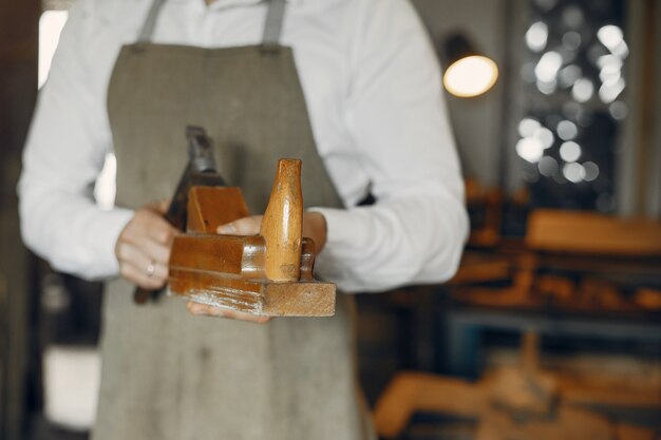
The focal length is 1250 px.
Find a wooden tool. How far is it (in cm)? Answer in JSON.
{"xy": [252, 256], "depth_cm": 112.6}
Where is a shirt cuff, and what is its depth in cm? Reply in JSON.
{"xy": [333, 244], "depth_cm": 135.5}
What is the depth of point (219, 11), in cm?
153.7
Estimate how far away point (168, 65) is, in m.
1.536
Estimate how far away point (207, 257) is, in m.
1.195
